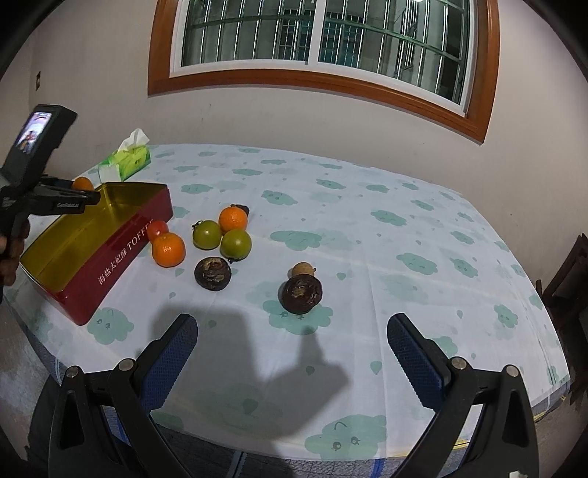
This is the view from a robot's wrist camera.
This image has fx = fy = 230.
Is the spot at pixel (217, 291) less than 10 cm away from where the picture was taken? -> no
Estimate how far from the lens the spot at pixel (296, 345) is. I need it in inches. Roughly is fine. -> 7 in
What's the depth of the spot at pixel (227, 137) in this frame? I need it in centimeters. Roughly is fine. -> 84 cm
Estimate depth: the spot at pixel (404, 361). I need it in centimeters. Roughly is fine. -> 8 cm
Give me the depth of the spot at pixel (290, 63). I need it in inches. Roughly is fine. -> 28 in
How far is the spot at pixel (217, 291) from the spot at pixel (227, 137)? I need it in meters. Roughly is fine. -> 0.83 m
